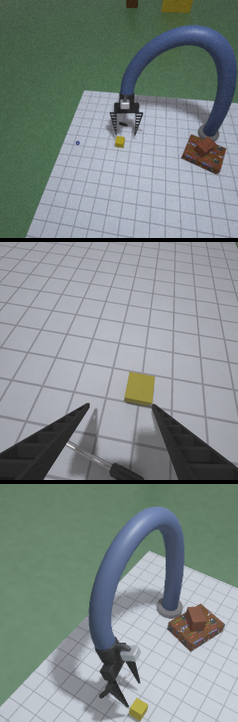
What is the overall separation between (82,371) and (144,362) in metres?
0.112

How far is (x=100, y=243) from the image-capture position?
0.401 metres

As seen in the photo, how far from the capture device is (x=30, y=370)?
223 millimetres

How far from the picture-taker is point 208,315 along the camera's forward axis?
27.2 cm

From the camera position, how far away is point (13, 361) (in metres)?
0.231

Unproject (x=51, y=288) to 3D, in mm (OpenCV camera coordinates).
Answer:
(-160, -173, 311)

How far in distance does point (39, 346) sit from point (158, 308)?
260 mm

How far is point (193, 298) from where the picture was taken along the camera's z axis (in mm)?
295

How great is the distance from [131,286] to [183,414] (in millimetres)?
305

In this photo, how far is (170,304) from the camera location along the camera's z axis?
28.7 centimetres

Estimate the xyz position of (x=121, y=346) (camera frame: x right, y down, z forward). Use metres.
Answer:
(0.005, -0.028, 0.241)

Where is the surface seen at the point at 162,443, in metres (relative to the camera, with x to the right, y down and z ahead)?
(0.062, 0.117, 0.173)

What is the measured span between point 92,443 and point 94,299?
0.283m

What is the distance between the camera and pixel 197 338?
0.246 meters

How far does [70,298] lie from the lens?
0.972 ft

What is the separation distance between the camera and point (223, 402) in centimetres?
19.4
